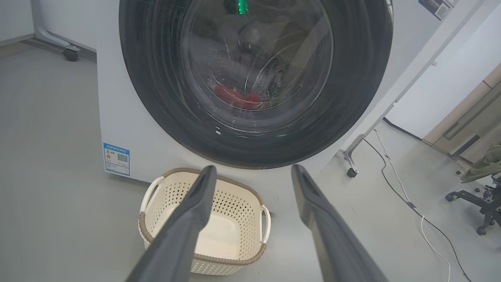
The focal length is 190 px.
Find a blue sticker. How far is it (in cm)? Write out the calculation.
Position in the image: (117, 155)
Opposite edges: (104, 159), (129, 159)
Apparent size = 129 - 104 = 25 px
Physical size ≈ 6.6 cm
Depth = focal length * physical size / apparent size = 190 * 6.6 / 25 = 50.2 cm
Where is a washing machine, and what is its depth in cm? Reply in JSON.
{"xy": [244, 81], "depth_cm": 41.6}
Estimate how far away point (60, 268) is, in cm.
31.1
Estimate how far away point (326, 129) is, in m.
0.39
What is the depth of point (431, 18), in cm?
30.1
